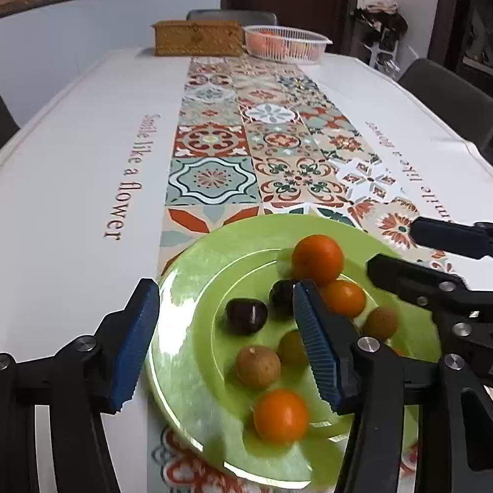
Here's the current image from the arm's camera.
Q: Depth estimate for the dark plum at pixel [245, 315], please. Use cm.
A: 18.8 centimetres.
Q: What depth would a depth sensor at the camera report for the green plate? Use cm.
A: 15.8 centimetres.
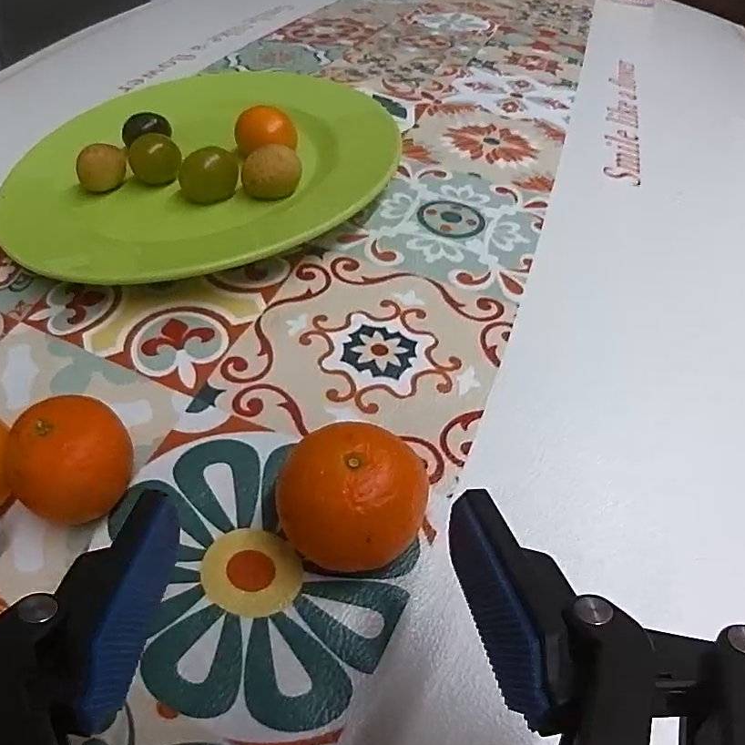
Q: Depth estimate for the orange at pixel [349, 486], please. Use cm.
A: 13.1 centimetres.
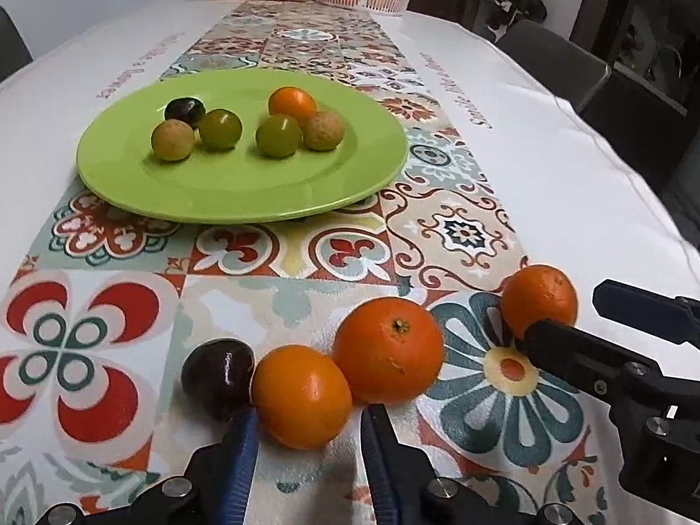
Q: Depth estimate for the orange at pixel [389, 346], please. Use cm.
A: 12.6 centimetres.
